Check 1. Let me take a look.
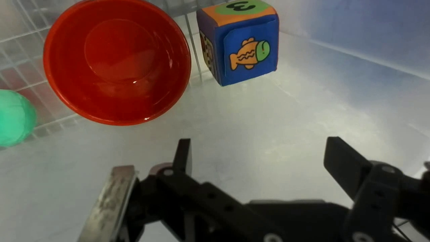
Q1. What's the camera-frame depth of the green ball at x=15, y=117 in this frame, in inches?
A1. around 11.4 inches

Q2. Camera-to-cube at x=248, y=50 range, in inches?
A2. around 10.7 inches

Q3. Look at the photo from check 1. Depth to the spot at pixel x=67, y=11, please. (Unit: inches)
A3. around 9.4 inches

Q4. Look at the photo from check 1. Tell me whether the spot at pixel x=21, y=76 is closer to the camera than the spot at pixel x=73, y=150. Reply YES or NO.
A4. YES

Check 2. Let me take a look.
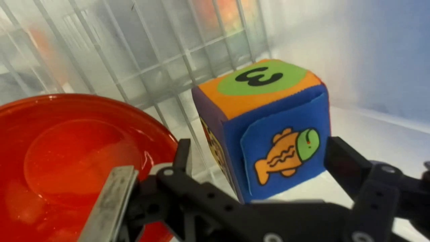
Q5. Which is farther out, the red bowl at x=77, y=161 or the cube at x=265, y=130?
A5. the red bowl

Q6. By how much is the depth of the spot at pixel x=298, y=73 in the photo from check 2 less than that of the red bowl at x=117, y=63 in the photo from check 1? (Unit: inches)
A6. 6.4 inches

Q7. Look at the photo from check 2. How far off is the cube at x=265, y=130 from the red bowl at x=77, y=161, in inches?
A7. around 6.6 inches

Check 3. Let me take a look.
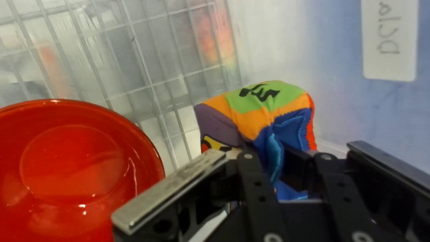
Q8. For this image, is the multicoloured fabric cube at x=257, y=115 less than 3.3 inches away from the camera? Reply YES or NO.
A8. NO

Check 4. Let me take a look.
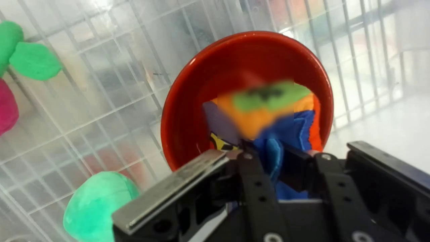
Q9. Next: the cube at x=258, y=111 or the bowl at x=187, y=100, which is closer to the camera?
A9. the cube

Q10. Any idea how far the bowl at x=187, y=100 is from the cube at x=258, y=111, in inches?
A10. around 3.9 inches

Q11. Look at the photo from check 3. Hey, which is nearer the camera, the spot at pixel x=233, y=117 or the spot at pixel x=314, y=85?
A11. the spot at pixel x=233, y=117

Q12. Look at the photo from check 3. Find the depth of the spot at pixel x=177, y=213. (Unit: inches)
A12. around 4.0 inches

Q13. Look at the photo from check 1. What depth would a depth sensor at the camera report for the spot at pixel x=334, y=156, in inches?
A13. around 5.9 inches

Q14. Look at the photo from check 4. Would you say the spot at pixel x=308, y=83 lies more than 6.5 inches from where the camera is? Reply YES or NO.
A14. YES

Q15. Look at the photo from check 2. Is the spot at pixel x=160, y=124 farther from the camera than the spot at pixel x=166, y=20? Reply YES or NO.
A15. NO

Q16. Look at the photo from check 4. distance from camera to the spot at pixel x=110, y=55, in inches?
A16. around 8.9 inches

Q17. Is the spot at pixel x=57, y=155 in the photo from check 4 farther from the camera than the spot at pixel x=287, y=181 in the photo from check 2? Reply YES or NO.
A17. YES

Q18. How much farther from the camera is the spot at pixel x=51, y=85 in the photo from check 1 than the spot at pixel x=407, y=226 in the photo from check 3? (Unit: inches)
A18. 6.7 inches

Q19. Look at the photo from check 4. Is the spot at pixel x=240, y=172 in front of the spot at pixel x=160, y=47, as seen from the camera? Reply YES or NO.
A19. YES

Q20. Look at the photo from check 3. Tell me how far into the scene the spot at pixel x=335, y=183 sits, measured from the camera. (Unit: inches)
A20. around 3.8 inches

